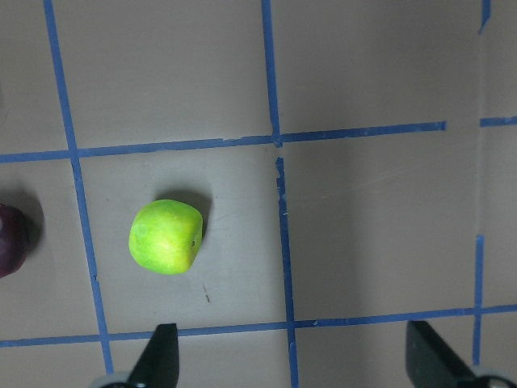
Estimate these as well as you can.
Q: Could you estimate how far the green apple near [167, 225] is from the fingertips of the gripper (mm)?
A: 251 millimeters in a straight line.
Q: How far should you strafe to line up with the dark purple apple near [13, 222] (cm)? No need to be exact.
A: About 29 centimeters left.
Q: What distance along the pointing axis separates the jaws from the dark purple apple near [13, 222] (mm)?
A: About 257 millimeters, forward only.
